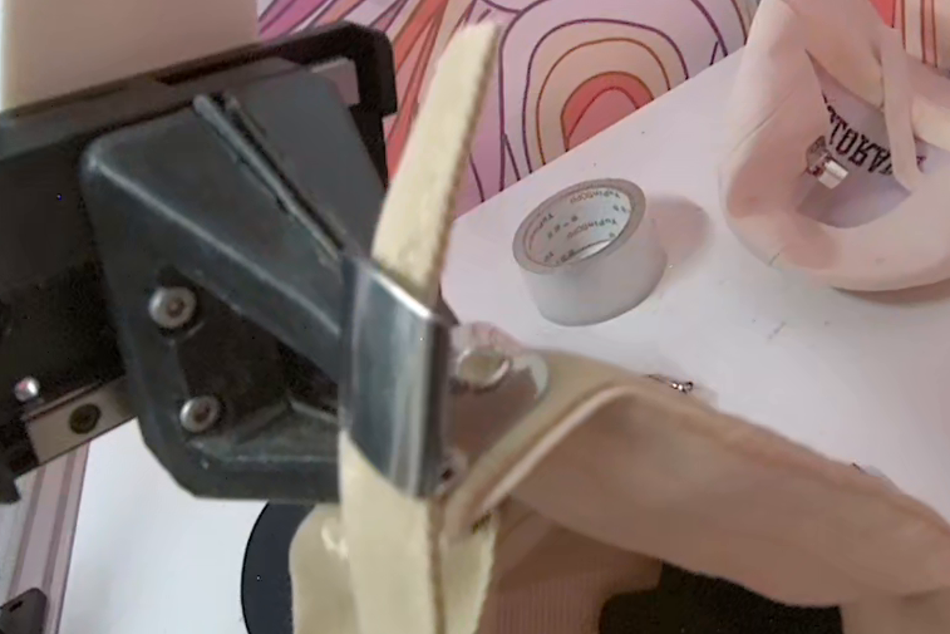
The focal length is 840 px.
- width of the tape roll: 9.2 cm
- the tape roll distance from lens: 60.7 cm
